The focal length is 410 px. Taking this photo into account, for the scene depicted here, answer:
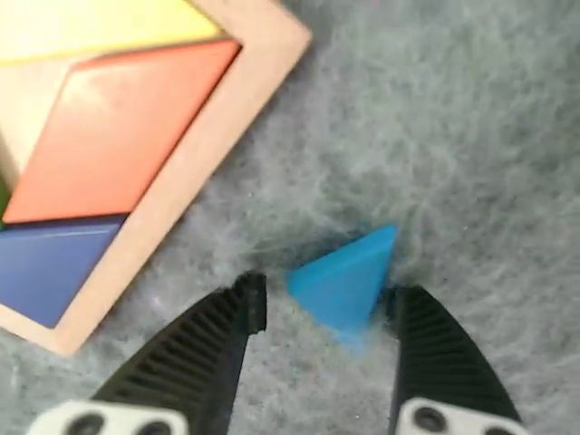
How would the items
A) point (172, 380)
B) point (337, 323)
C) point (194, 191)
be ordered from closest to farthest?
point (172, 380) → point (194, 191) → point (337, 323)

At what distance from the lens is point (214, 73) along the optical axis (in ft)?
0.29

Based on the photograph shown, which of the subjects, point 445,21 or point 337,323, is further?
point 337,323

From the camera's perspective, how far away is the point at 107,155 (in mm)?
99

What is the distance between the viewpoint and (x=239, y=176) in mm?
106

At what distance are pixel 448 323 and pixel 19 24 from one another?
4.59 inches

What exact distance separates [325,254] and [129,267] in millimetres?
55

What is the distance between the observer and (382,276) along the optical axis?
117 mm

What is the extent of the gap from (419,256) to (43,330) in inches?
4.56

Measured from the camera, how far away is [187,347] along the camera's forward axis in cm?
9.3

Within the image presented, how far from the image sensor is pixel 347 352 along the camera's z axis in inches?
5.30

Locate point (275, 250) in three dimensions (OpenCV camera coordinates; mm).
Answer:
(-3, 11, 118)

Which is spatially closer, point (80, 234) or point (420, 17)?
point (420, 17)

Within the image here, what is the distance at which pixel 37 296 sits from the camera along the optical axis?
12.0 centimetres

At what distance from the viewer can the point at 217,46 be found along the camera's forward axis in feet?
0.28

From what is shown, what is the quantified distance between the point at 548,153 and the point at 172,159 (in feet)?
0.29

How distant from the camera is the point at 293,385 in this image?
14.3 cm

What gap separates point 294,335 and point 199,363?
4.8 cm

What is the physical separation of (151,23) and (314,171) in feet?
0.16

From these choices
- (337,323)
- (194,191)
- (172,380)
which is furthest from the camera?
(337,323)

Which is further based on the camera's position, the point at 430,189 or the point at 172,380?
the point at 430,189

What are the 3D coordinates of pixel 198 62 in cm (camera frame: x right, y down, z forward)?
(-1.8, -3.2, 8.7)

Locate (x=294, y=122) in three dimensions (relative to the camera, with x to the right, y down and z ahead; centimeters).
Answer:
(0.2, -2.2, 9.8)
